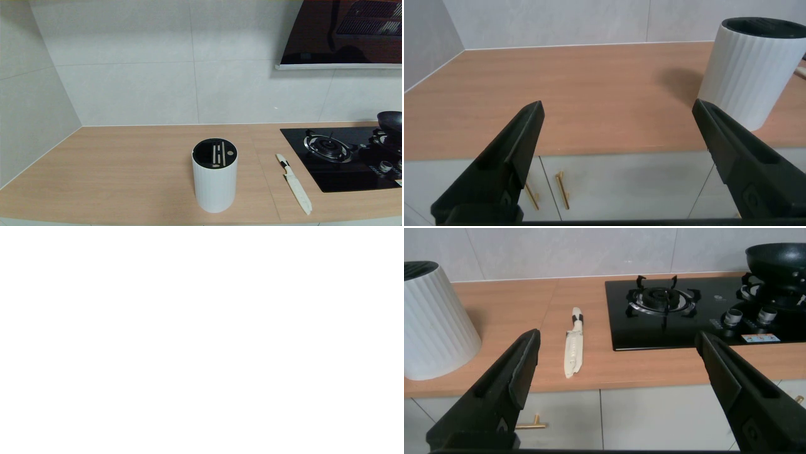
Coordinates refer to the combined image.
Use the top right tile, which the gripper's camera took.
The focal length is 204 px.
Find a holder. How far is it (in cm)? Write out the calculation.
Location: (749, 69)
Opposite edges: (714, 41), (786, 83)
Size in the image = sqrt((786 - 714)**2 + (83 - 41)**2) = 83 px
Actual size ~ 15.0 cm
Depth = focal length * actual size / size in the image = 204 * 15.0 / 83 = 36.9 cm
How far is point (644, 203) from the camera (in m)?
0.591
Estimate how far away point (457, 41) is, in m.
0.822
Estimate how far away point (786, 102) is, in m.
0.533
